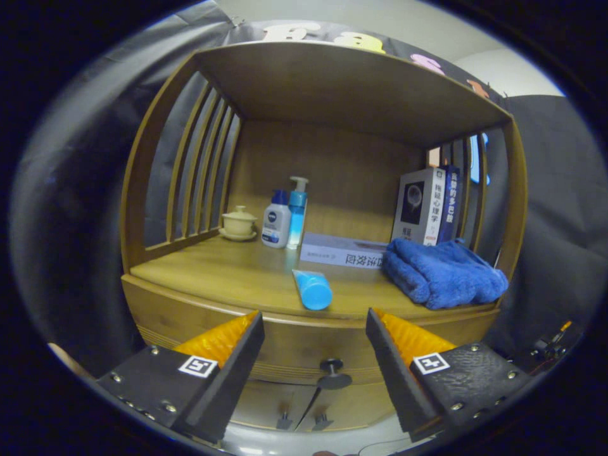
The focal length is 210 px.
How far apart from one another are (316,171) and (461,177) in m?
0.35

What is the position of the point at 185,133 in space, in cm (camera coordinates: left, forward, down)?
(20.4, 27.4, -18.4)

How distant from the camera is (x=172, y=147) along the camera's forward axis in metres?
0.53

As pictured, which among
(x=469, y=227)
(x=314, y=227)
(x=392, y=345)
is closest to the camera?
(x=392, y=345)

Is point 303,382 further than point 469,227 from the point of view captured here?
No

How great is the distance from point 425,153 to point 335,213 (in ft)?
1.11

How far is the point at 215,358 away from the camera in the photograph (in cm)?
7.7

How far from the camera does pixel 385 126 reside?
41.6cm

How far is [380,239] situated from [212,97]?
573 mm

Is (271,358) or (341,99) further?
(341,99)

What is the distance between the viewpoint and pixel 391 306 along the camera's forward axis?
213mm

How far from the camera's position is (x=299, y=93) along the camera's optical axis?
1.084ft

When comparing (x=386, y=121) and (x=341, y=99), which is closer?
(x=341, y=99)

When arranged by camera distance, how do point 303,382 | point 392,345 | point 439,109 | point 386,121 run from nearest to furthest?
point 392,345 → point 303,382 → point 439,109 → point 386,121

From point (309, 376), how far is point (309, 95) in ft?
1.73

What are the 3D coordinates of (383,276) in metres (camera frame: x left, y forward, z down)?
(-0.135, 0.326, 0.094)

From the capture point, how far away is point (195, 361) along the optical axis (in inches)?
2.53

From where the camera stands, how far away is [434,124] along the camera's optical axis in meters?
0.33

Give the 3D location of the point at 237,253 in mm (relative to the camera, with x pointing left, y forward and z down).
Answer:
(122, 362, 52)

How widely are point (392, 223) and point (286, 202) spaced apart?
29.6cm

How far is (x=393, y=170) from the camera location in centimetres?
51.5

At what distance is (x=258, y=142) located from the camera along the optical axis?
51.3cm

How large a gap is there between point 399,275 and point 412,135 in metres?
0.41
